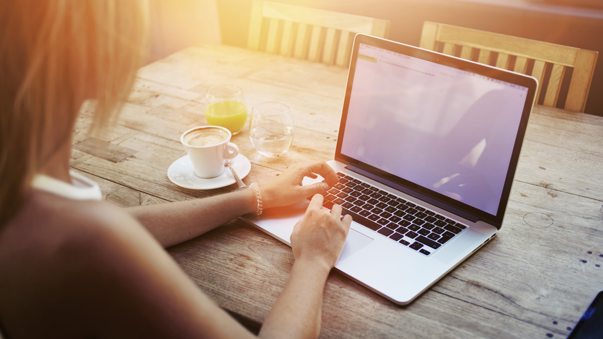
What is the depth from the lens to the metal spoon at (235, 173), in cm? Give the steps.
Edges: (227, 163), (243, 187)
True size across the view ≈ 7.0 cm
Size in pixels = √((243 − 227)² + (187 − 163)²) = 29 px
Focal length ≈ 400 px
Depth = focal length × true size / size in pixels = 400 × 7.0 / 29 = 96.6 cm
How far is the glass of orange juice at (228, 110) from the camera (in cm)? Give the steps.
Edges: (232, 85), (232, 134)
True size across the view ≈ 14.3 cm
Size in pixels = 134 − 85 = 49 px
Depth = focal length × true size / size in pixels = 400 × 14.3 / 49 = 116.7 cm
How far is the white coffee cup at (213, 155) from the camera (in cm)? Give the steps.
Edges: (195, 127), (217, 176)
True size across the view ≈ 13.0 cm
Size in pixels = √((217 − 195)² + (176 − 127)²) = 54 px
Depth = focal length × true size / size in pixels = 400 × 13.0 / 54 = 96.3 cm
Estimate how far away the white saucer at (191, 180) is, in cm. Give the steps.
Edges: (167, 172), (249, 171)
True size across the view ≈ 20.0 cm
Size in pixels = √((249 − 167)² + (172 − 171)²) = 82 px
Depth = focal length × true size / size in pixels = 400 × 20.0 / 82 = 97.6 cm
